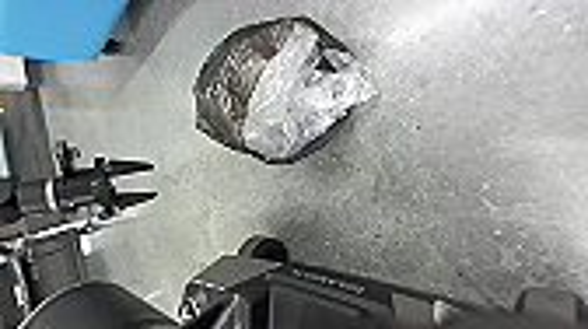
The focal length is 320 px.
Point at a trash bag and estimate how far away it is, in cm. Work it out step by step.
Location: (281, 82)
Edges: (229, 40), (318, 139)
Size in pixels = sqrt((318 - 229)**2 + (139 - 40)**2) = 133 px
True size ~ 25.1 cm
Distance from the camera = focal length * true size / size in pixels = 320 * 25.1 / 133 = 60.4 cm
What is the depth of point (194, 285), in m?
0.658
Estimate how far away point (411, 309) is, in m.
0.430
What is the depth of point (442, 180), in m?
0.552
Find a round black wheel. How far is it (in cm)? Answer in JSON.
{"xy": [267, 246], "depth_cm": 77.7}
